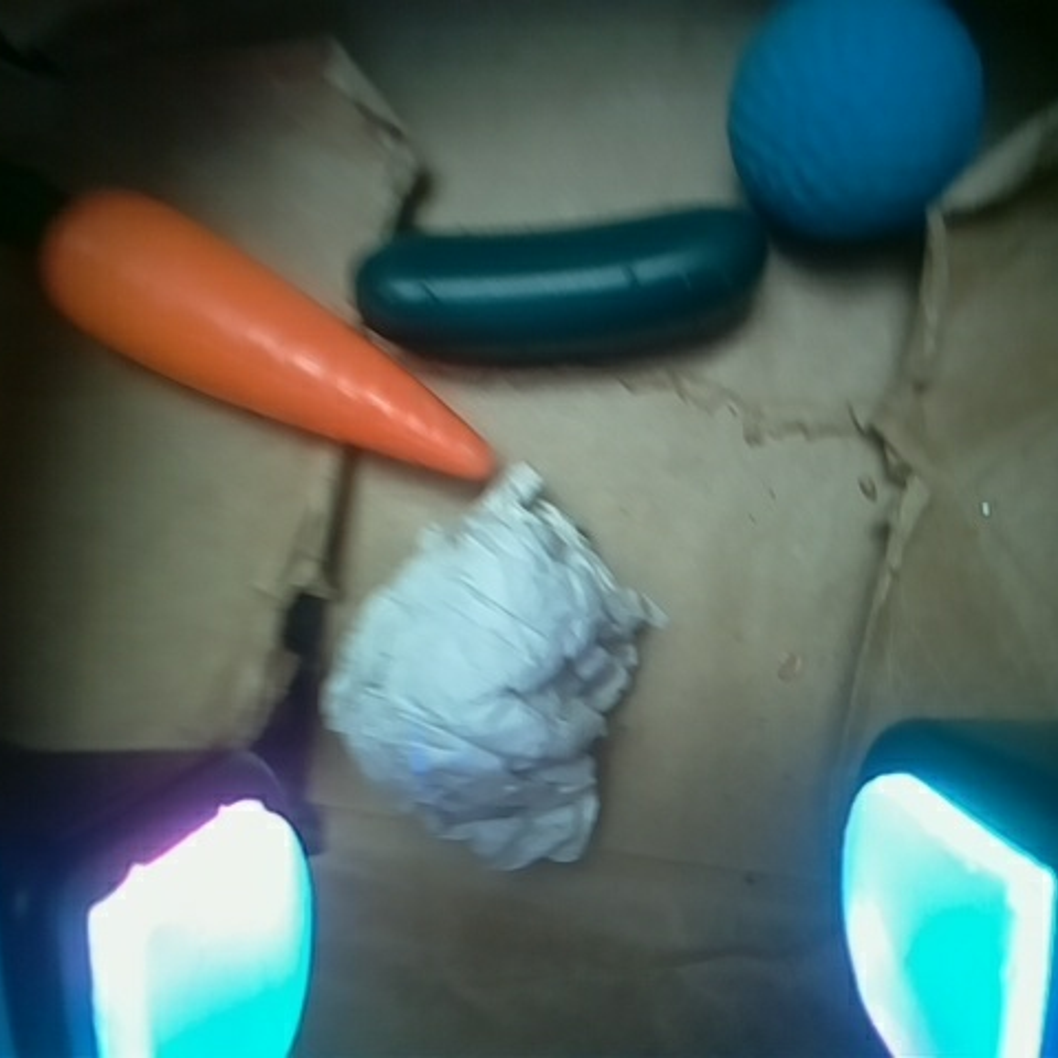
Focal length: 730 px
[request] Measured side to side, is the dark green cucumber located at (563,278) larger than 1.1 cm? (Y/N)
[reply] Y
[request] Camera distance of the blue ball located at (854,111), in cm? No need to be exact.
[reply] 10 cm
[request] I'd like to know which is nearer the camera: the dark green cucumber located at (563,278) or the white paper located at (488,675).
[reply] The white paper
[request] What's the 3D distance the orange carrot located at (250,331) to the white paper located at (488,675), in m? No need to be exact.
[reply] 0.08 m
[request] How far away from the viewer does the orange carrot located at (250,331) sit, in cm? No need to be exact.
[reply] 13 cm
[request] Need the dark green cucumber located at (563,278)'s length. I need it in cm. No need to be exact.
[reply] 7 cm
